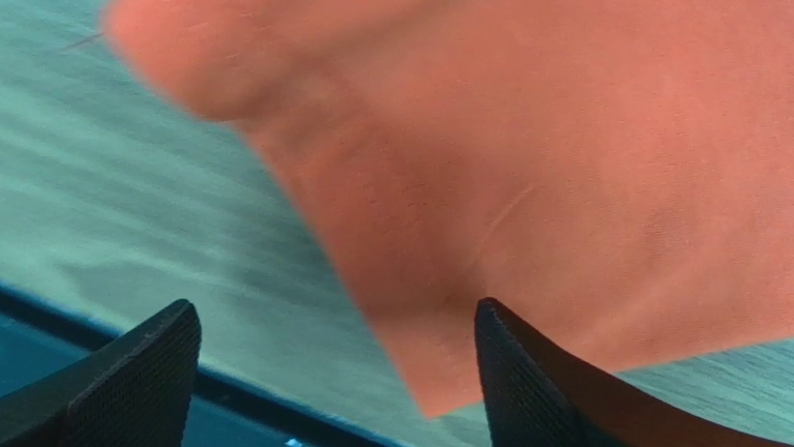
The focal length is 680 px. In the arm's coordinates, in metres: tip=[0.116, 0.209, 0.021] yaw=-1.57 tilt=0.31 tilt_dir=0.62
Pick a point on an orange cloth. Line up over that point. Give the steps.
Orange cloth: pixel (611, 82)
Going straight down, the gripper lands at: (347, 281)
Offset right in the picture ≈ 0.049 m
Offset up in the picture ≈ 0.054 m
Picture right, in the arm's axes = (cos(yaw), sin(yaw)) = (cos(-1.57), sin(-1.57)) = (0.001, -1.000)
Picture up, in the arm's axes = (-sin(yaw), cos(yaw)) = (1.000, 0.001)
Move = offset right * picture right + offset up * picture up = 0.049 * (0.001, -1.000) + 0.054 * (1.000, 0.001) = (0.054, -0.049) m
New position = tip + move = (0.116, 0.209) + (0.054, -0.049) = (0.170, 0.160) m
Distance to move = sqrt(0.054^2 + (-0.049)^2) = 0.073 m
Lined up to begin with (within 0.02 m)? 0.073 >= 0.02, so no
